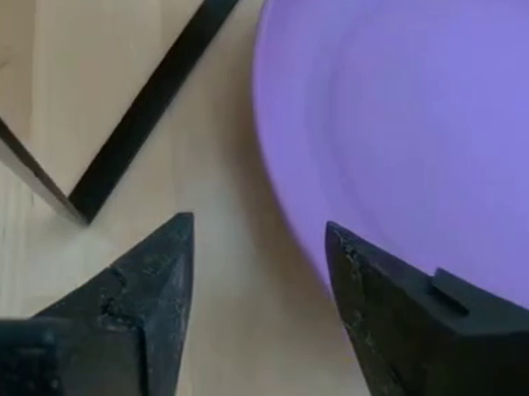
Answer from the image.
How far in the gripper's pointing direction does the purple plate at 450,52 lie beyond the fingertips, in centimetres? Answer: 7.3 centimetres.
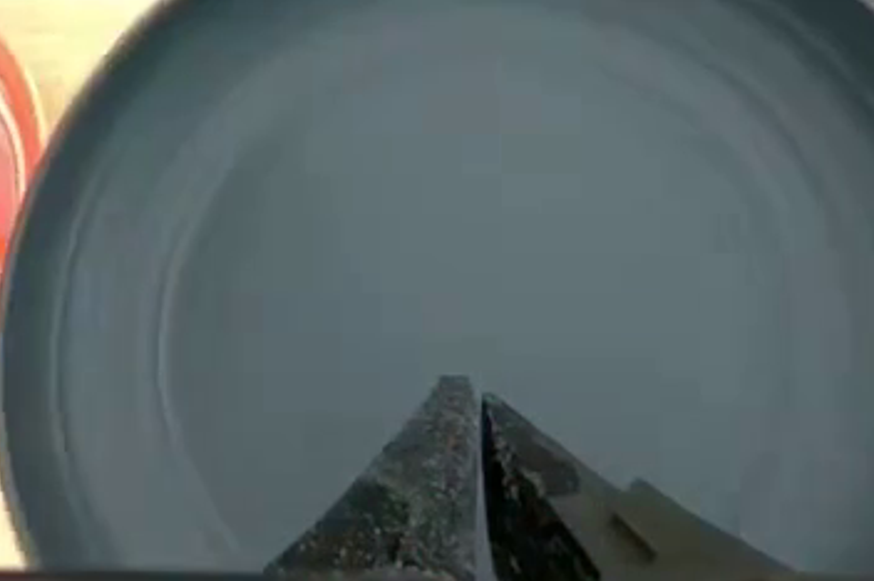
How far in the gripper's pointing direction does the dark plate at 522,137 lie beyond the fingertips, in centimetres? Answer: 7.1 centimetres.
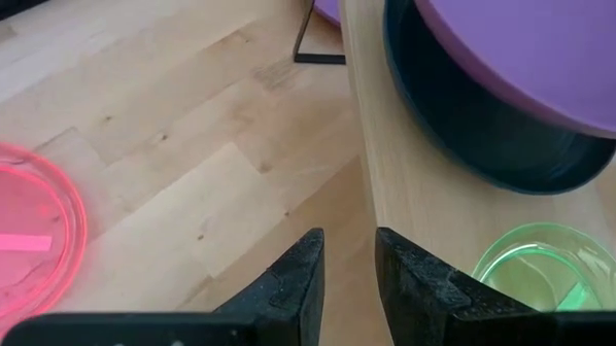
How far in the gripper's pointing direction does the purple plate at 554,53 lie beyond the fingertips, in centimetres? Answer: 12.0 centimetres.
